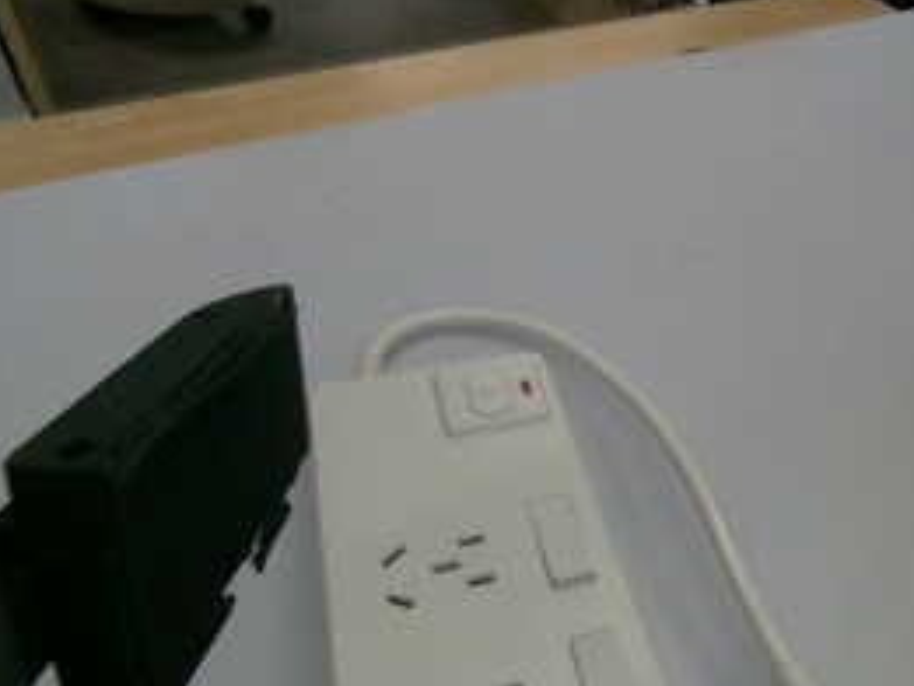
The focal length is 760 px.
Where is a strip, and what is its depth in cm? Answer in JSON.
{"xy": [485, 533], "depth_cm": 22.9}
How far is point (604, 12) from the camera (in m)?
1.79
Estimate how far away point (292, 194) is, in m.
0.37
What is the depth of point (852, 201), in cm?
42.7
